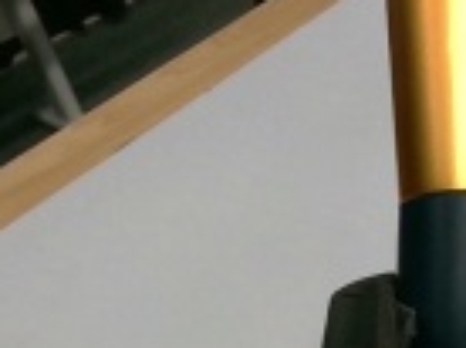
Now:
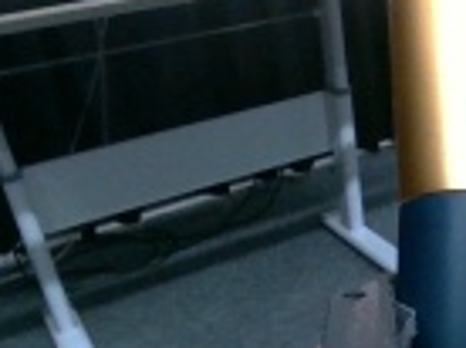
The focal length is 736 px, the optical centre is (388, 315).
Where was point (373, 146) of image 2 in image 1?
[76, 25]
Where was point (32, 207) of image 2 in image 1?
out of view
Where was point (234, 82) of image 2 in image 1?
out of view
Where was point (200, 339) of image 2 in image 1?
out of view
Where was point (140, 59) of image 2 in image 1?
out of view
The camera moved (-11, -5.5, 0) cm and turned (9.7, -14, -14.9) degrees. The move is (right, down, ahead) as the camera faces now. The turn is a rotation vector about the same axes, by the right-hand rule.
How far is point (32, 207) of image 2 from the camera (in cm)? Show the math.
In image 1: out of view, so can't triangulate
Depth ~ 148.9 cm
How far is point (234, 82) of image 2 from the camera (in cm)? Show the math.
In image 1: out of view, so can't triangulate
Depth ~ 197.2 cm
